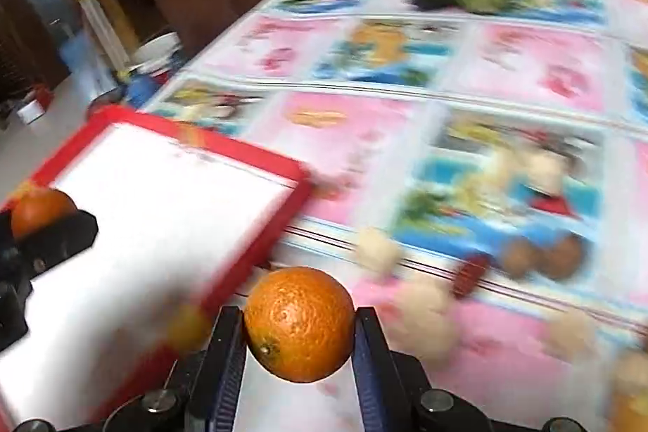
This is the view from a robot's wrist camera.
Operator: 4 cm of clearance, enough for the orange seen at (296,313)? Return JSON.
Robot: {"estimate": true}
Operator: How far back from the lens is the orange seen at (296,313) in centimeters? Return JSON.
Robot: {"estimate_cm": 10.8}
